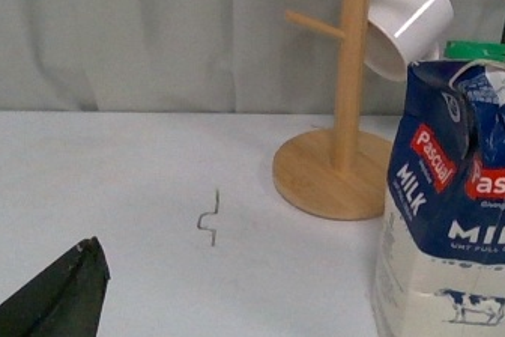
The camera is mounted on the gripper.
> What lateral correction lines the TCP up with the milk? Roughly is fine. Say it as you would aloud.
seventy-three millimetres to the right
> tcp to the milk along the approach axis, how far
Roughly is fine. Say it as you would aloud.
one hundred fifty-five millimetres
